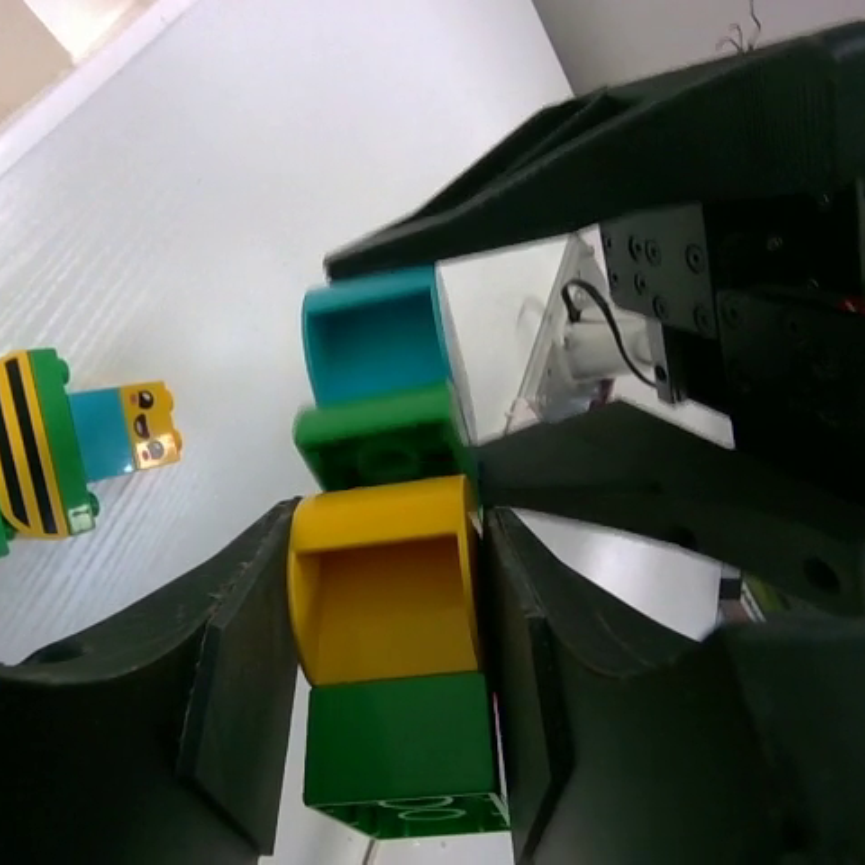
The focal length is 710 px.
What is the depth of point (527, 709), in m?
0.099
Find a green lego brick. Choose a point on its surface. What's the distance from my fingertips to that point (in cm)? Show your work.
Where the fingertips would meet: pixel (394, 521), depth: about 14.9 cm
Green lego brick: pixel (402, 764), depth: about 11.6 cm
Forward = object depth - fingertip depth = 11.6 - 14.9 = -3.3 cm
Right of the fingertips: about 0.3 cm
Down from the fingertips: about 3.6 cm
Straight-line distance = sqrt(forward^2 + right^2 + down^2) = sqrt((-3.3)^2 + 0.3^2 + 3.6^2) = 4.9 cm
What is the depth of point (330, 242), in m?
0.393
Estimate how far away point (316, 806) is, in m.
0.116
